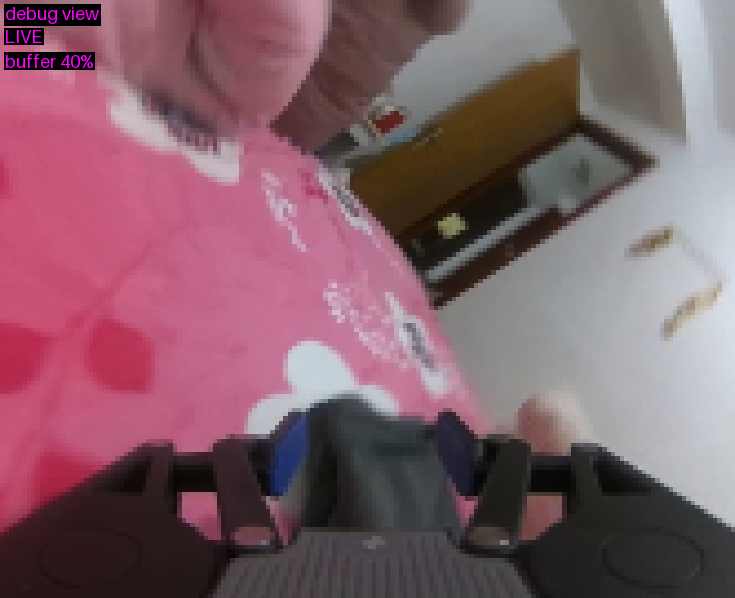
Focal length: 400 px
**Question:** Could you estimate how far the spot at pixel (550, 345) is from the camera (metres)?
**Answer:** 1.77 meters

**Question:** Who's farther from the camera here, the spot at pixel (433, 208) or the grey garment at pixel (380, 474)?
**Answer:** the spot at pixel (433, 208)

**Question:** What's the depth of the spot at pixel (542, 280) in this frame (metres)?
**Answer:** 2.00 meters

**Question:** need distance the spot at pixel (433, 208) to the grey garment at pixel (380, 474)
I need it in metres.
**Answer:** 2.79 meters

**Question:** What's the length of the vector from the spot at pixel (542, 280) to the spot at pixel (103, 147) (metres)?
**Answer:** 2.09 meters

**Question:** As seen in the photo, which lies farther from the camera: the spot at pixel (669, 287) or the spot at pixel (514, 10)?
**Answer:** the spot at pixel (514, 10)

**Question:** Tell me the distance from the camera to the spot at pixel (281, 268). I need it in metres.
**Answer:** 0.43 meters

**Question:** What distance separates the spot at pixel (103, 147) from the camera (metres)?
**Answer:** 0.25 meters

